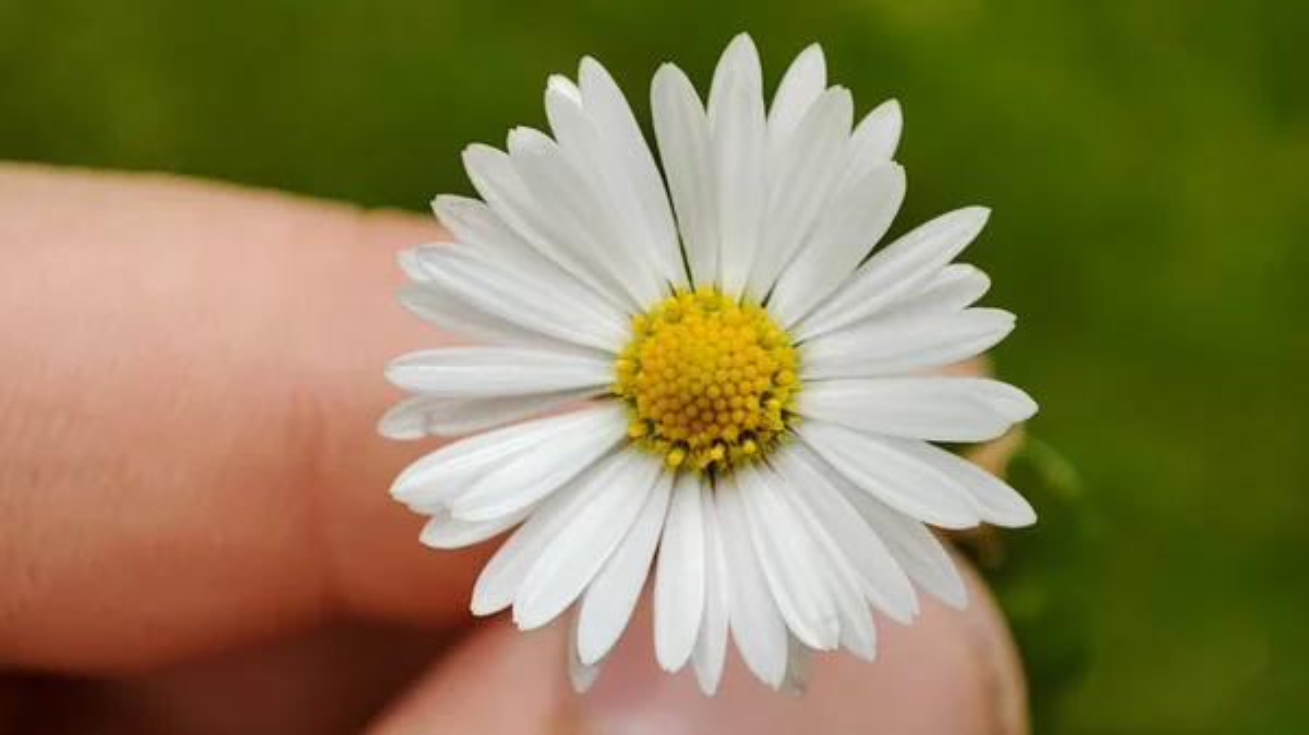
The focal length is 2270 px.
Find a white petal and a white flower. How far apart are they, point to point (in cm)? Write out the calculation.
White petal: pixel (738, 160), depth ≈ 7.7 cm
White flower: pixel (703, 376), depth ≈ 7.9 cm
Difference in the image plane ≈ 0.7 cm
Depth difference = 7.9 - 7.7 = 0.2 cm
Straight-line distance = √(difference in the image plane² + depth difference²) = √(0.7² + 0.2²) = 0.7 cm
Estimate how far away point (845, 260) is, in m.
0.077
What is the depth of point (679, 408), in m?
0.080
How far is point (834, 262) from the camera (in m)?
0.077
